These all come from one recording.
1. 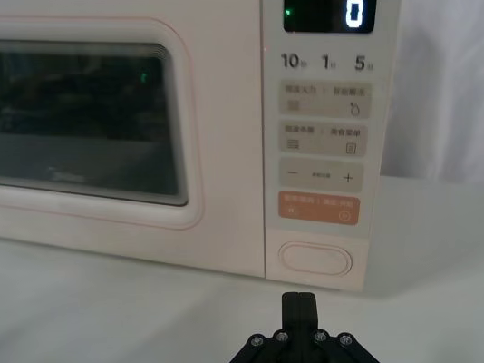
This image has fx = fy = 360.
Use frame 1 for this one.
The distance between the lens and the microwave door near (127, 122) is 26.9 centimetres.
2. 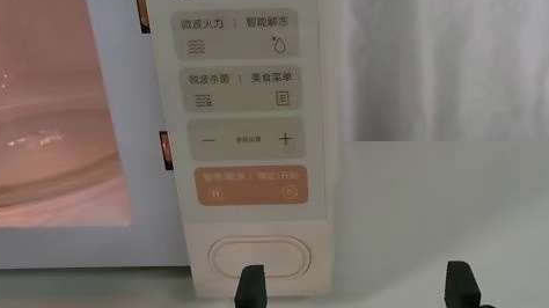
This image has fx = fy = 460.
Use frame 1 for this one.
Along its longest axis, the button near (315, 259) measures 5.8 centimetres.
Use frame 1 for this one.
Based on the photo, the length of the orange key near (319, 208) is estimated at 5.8 centimetres.
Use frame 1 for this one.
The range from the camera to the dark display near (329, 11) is 20.3 centimetres.
